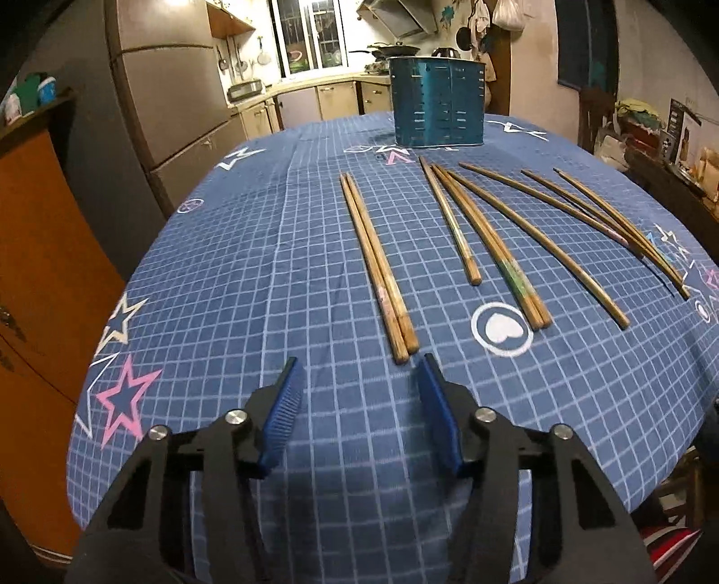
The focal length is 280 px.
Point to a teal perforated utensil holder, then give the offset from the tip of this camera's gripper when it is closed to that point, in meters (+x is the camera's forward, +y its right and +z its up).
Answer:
[436,108], offset (0.178, 0.104, 0.298)

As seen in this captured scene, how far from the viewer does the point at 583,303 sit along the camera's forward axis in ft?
0.45

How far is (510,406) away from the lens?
10.7 cm

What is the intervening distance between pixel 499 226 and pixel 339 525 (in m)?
0.23

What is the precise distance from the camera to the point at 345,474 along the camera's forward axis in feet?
0.32

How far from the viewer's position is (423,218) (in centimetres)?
21.7

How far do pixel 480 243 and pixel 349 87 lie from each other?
2.82 metres

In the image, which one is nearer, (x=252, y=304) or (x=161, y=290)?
(x=252, y=304)

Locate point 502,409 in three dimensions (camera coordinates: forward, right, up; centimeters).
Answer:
(10.7, 6.4, -5.1)

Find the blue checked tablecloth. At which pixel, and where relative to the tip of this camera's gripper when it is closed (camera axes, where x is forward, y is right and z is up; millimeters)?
[269,269], offset (64, -67, 56)

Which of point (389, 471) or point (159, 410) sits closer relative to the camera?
point (389, 471)

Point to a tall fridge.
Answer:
(170, 90)

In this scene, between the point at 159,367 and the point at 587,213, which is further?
the point at 587,213

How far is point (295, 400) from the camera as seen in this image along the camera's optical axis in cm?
11.3

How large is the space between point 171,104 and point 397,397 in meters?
0.85

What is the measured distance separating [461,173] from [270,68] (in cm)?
325.3

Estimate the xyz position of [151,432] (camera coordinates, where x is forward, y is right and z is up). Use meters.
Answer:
(0.061, -0.067, -0.043)

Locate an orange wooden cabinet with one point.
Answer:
(39,269)

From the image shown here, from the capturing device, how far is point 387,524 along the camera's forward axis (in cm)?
8.0

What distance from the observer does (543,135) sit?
1.417 ft

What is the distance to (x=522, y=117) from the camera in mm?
1046
